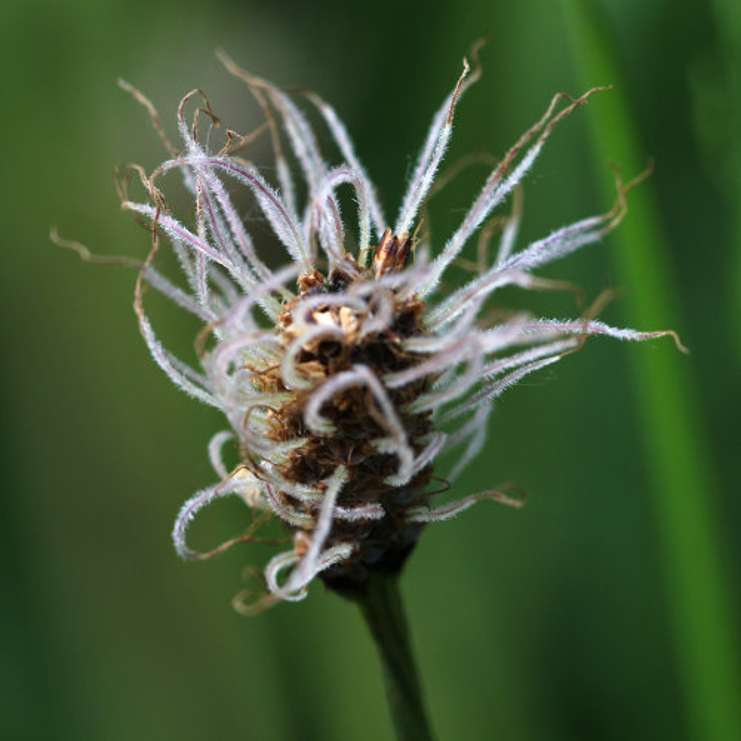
Looking through the camera, the surface at x=319, y=489 is about 4.6 cm away.
Looking through the camera, the dried seed head at x=349, y=335 is about 4.5 cm away.
Looking through the camera, the surface at x=371, y=563 is about 4.8 cm away.
